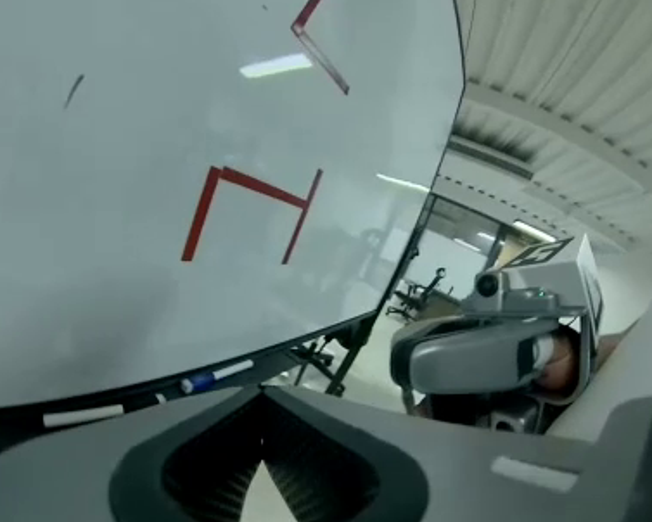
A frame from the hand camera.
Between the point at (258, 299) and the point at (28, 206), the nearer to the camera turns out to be the point at (28, 206).
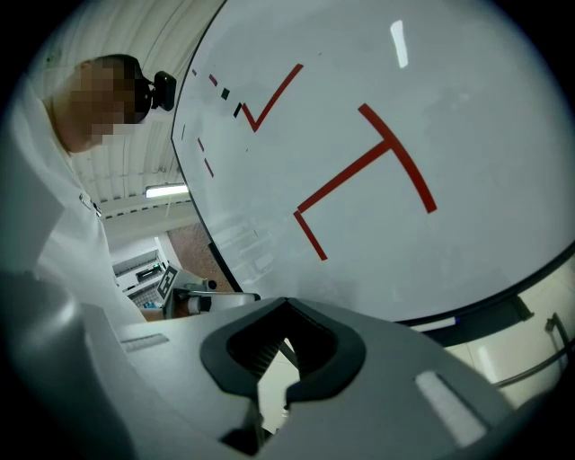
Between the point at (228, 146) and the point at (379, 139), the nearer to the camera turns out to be the point at (379, 139).
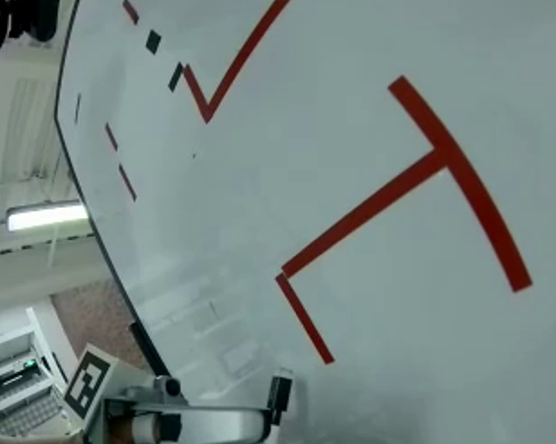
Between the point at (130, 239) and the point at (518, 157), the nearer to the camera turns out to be the point at (518, 157).
